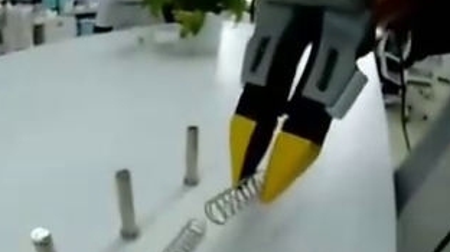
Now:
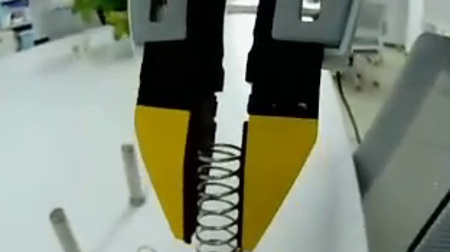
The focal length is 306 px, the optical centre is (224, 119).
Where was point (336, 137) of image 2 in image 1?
[381, 153]
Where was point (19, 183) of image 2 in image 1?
[77, 150]
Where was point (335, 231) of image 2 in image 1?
[369, 233]
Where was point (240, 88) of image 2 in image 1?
hidden
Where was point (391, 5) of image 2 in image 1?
hidden
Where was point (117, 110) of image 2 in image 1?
[178, 101]
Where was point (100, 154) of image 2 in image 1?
[159, 137]
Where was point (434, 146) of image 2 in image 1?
out of view
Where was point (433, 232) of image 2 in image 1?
out of view
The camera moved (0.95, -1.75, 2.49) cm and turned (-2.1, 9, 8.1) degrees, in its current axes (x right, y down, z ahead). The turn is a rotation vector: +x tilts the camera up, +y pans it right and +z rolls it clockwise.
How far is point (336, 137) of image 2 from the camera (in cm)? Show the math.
Same point in image 1: (381, 153)
Lens distortion: too large to triangulate
Estimated depth ≈ 37.6 cm
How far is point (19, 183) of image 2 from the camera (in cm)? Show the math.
Same point in image 1: (77, 150)
Lens distortion: too large to triangulate
Estimated depth ≈ 27.9 cm
